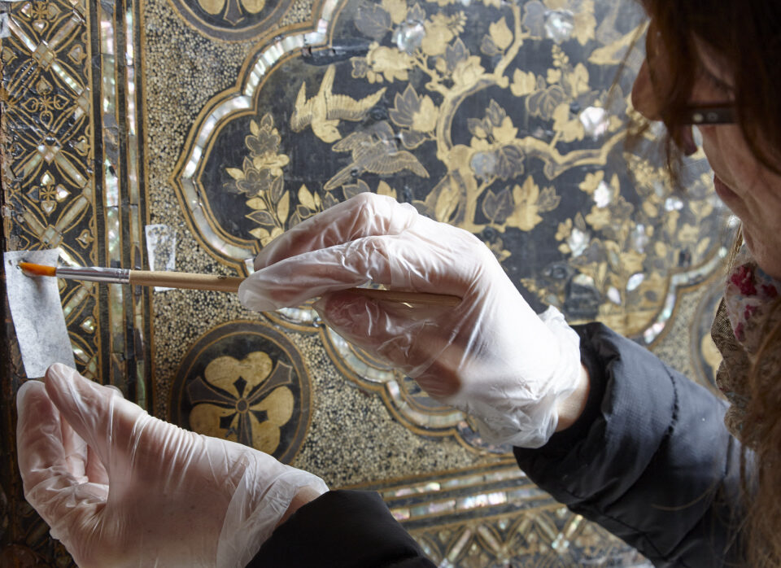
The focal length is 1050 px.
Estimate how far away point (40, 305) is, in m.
0.429
